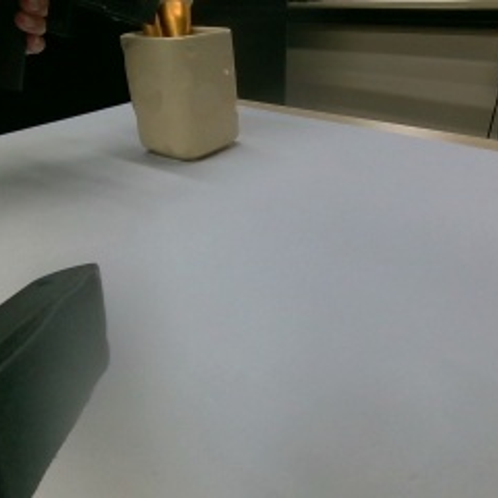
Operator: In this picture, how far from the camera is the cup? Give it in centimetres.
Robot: Close to 39.3cm.
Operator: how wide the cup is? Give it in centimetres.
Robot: Just about 9.9cm.
